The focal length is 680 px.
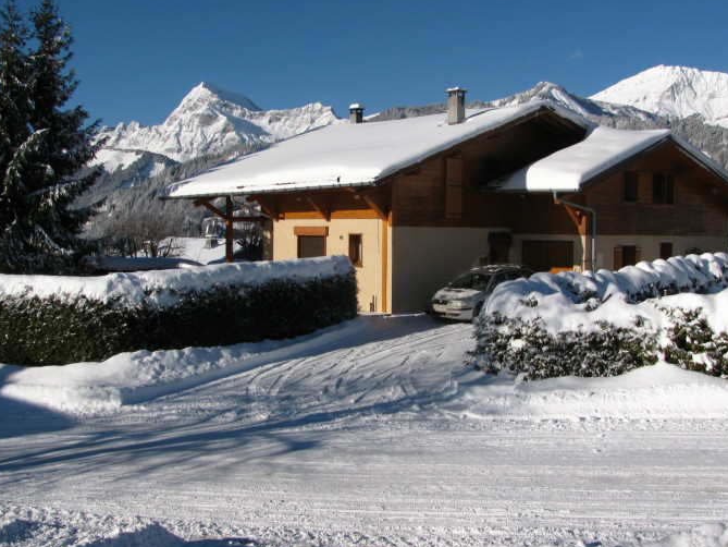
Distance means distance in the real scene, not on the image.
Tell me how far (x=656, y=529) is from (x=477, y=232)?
16.2 m

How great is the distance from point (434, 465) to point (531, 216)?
1550 cm

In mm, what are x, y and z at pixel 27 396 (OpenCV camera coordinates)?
(-5322, 1937, 10778)

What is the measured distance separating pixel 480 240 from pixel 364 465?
48.9 feet

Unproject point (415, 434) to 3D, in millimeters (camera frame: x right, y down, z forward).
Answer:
(627, 1968, 8403)

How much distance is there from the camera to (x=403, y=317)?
721 inches

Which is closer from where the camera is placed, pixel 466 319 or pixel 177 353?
pixel 177 353

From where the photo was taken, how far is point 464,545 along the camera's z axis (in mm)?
5021

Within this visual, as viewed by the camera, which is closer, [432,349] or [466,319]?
[432,349]

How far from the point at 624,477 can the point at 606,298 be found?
188 inches

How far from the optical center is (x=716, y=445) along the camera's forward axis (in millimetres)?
7624

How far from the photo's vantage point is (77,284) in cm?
1175

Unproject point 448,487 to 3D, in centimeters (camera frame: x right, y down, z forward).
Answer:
(79, 200, 641)

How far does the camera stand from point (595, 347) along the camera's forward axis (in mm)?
10192

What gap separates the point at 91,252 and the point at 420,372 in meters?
11.8

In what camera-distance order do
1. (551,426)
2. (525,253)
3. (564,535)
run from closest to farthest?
1. (564,535)
2. (551,426)
3. (525,253)

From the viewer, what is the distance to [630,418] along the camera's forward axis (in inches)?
348

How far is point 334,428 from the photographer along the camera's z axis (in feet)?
28.7

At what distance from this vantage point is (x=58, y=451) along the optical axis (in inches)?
319

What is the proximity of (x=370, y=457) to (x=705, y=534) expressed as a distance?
364cm

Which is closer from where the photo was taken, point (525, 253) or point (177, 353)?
point (177, 353)

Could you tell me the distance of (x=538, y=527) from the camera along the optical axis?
5395 mm

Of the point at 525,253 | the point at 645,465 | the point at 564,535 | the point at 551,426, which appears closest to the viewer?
the point at 564,535
